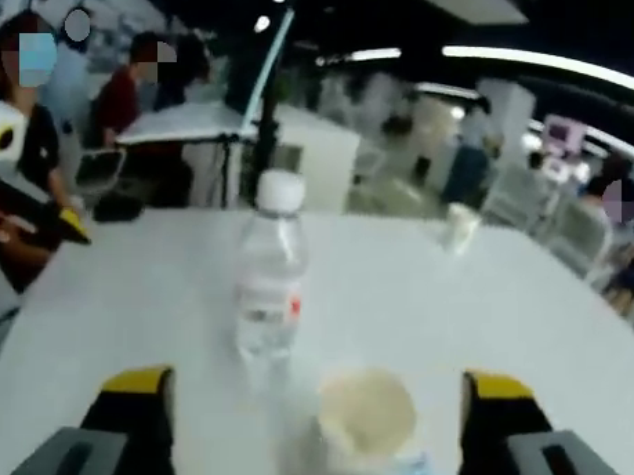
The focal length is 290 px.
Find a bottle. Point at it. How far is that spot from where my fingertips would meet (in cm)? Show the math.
Where the fingertips would meet: pixel (338, 363), depth ~ 12.8 cm
Bottle: pixel (274, 256), depth ~ 20.5 cm
Ahead = object depth - fingertip depth = 20.5 - 12.8 = 7.7 cm
Right of the fingertips ~ -3.9 cm
Down from the fingertips ~ -4.7 cm
Total distance = sqrt(ahead**2 + right**2 + down**2) = sqrt(7.7**2 + (-3.9)**2 + (-4.7)**2) = 9.8 cm
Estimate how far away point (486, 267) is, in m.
0.535
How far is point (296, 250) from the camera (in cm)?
21.1
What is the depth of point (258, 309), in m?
0.222
